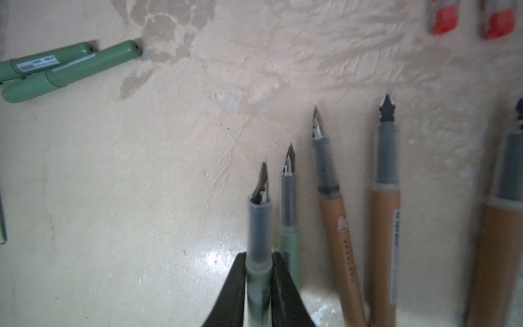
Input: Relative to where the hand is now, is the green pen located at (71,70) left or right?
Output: Left, I think.
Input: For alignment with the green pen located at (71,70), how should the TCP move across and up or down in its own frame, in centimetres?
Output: It's 14 centimetres to the left and 8 centimetres up.
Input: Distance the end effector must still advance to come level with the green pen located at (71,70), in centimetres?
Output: Approximately 9 centimetres.
